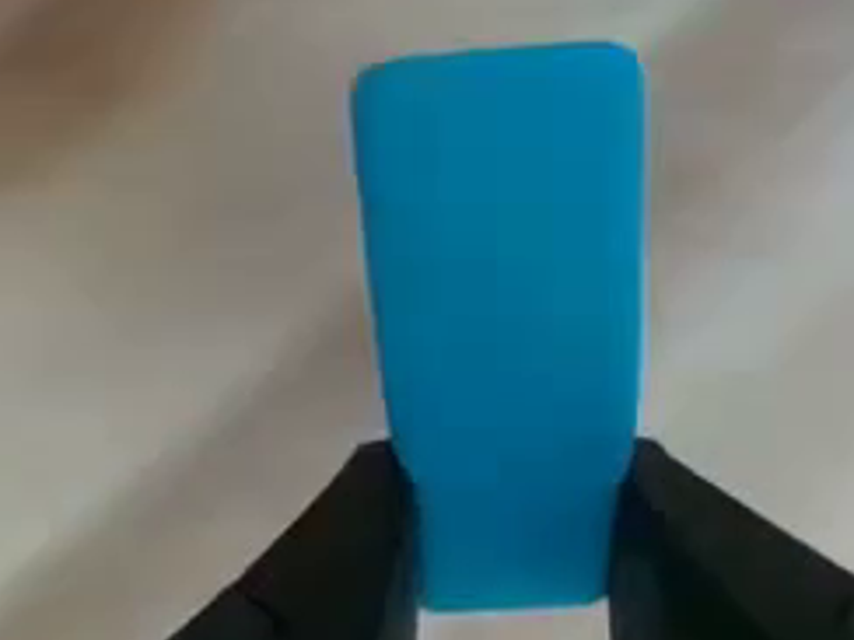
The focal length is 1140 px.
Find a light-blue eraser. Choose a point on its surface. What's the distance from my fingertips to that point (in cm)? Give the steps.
Where the fingertips would meet: pixel (499, 482), depth ≈ 11.0 cm
Light-blue eraser: pixel (498, 131), depth ≈ 8.4 cm
Forward = object depth − fingertip depth = 8.4 − 11.0 = -2.6 cm
Right of the fingertips ≈ -0.2 cm
Down from the fingertips ≈ -3.0 cm
Distance = √(forward² + right² + down²) = √((-2.6)² + (-0.2)² + (-3.0)²) = 4.0 cm
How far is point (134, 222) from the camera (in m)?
0.123
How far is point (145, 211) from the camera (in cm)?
12.3
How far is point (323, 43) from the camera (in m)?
0.120
